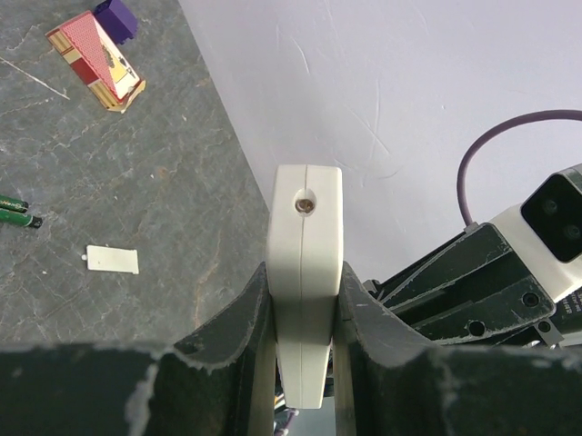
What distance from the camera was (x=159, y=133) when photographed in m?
0.54

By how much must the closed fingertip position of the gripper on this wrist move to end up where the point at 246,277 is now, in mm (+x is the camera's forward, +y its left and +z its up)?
(483, 75, -76)

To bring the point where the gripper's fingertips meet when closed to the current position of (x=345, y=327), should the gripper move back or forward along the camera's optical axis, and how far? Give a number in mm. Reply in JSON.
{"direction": "back", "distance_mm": 52}

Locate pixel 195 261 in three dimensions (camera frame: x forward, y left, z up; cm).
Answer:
(52.6, 12.6, -5.7)

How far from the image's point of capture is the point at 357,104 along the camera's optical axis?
2.321 feet

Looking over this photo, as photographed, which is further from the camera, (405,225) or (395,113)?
(405,225)

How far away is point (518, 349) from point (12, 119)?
425 mm

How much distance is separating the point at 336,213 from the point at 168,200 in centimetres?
44.1

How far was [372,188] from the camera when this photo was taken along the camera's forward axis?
75.1 cm

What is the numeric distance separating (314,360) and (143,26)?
1.908ft

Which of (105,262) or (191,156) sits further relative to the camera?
(191,156)

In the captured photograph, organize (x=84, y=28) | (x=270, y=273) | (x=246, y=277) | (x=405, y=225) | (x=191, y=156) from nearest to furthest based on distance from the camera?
(x=270, y=273)
(x=84, y=28)
(x=191, y=156)
(x=246, y=277)
(x=405, y=225)

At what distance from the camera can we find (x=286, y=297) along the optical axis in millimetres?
113

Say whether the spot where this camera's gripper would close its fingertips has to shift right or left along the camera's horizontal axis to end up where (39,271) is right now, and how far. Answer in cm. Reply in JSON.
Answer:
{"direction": "left", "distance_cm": 21.5}

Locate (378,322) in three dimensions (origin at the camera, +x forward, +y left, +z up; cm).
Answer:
(8.7, -2.0, -2.3)

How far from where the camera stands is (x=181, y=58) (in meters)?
0.65

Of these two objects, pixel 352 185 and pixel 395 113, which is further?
pixel 352 185

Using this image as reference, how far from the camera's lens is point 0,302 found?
0.30 meters

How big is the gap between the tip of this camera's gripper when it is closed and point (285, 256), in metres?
0.05

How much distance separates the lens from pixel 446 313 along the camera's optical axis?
0.20m

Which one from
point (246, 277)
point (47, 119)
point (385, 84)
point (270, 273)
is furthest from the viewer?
point (385, 84)

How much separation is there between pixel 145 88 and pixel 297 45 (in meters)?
0.30

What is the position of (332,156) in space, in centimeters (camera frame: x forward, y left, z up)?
(75.1, -8.0, 11.7)

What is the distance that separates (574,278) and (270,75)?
631 millimetres

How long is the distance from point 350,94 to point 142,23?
13.85 inches

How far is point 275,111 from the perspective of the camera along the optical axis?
2.461 feet

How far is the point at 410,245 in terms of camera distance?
0.77 meters
